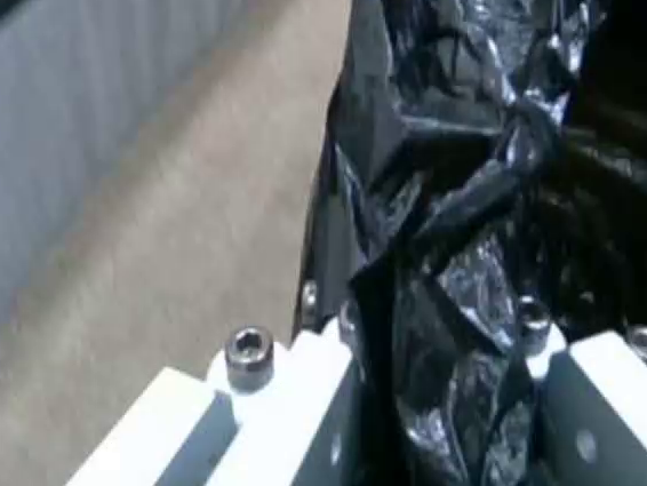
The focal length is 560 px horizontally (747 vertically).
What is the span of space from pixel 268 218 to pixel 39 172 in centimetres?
20.2

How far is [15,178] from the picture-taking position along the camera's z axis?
1.351 ft

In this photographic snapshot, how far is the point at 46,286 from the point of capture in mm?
503

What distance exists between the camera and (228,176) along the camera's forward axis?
57.0cm

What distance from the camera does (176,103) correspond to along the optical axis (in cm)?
60.6

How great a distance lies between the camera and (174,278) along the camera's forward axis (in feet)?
1.694

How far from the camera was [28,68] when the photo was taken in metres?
0.391

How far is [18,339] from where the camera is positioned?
0.479 metres

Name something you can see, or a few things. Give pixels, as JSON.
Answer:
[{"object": "crinkly black bag", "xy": [495, 61]}]

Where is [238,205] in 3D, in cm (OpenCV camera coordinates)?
(-8.3, -2.9, 55.6)

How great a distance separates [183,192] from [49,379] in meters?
0.172

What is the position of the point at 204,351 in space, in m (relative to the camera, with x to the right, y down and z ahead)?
(-0.101, 0.068, 0.487)

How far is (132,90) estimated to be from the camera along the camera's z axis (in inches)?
20.40

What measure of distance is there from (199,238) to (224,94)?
0.475ft

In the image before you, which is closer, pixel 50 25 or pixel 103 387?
pixel 50 25

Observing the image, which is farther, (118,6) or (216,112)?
(216,112)

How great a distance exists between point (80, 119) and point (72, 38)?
0.187ft

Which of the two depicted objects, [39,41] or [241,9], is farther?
[241,9]
